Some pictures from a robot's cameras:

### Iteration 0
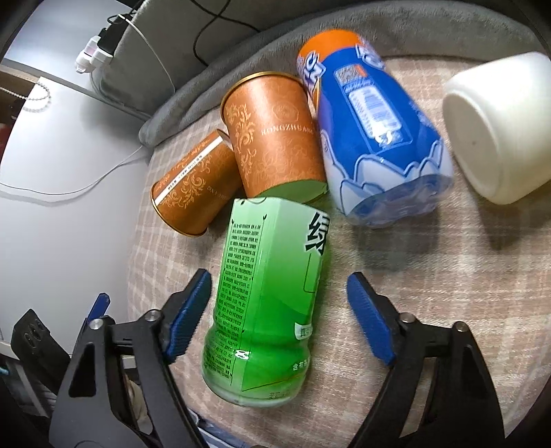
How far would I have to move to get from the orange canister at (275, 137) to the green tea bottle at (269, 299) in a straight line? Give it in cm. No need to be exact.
They're about 9 centimetres apart.
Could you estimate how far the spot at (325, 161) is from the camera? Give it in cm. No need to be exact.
10 centimetres from the camera.
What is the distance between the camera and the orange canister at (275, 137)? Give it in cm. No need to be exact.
Roughly 12 centimetres from the viewpoint.

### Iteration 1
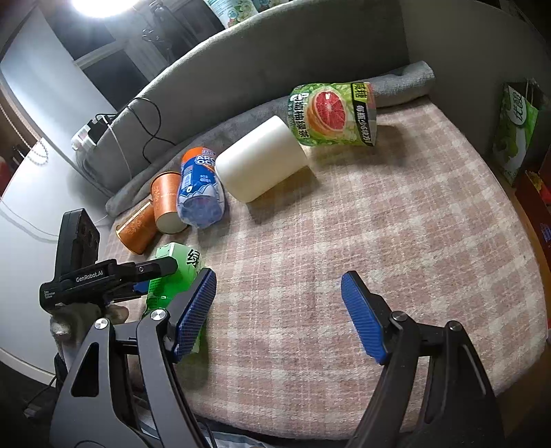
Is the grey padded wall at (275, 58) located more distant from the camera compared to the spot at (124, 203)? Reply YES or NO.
NO.
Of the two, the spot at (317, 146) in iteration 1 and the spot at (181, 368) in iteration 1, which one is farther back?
It's the spot at (317, 146) in iteration 1.
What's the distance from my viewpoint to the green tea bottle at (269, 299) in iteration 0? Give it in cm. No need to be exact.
About 9 centimetres from the camera.
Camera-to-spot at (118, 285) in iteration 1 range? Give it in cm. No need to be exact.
It's 15 centimetres away.
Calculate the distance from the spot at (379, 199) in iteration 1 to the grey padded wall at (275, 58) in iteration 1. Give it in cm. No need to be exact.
About 26 centimetres apart.
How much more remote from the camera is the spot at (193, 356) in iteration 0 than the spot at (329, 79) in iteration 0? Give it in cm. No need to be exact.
The spot at (193, 356) in iteration 0 sits 9 centimetres further back.
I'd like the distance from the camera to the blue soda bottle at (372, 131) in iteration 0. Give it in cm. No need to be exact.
7 centimetres.
